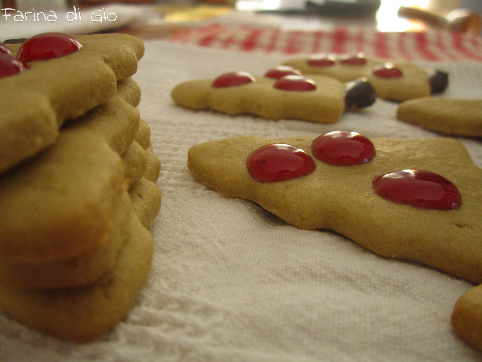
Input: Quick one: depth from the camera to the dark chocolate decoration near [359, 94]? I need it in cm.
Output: 20.0 centimetres
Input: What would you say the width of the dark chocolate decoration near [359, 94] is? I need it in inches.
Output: 0.5 inches
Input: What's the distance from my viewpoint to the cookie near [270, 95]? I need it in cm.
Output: 19.3 centimetres
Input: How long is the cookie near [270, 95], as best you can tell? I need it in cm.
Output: 7.3 centimetres
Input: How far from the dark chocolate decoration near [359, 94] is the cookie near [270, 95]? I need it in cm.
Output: 3.4 centimetres
